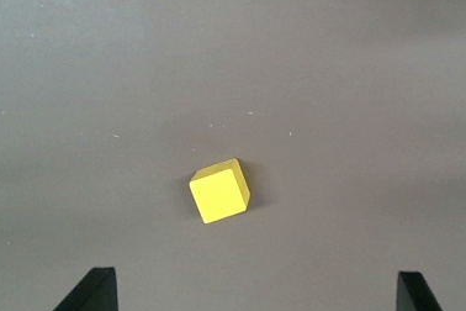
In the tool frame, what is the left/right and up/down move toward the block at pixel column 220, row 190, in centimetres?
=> left 6.2 centimetres; down 6.3 centimetres
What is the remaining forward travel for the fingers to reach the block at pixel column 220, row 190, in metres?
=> 0.328 metres
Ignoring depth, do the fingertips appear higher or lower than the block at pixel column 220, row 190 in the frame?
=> lower
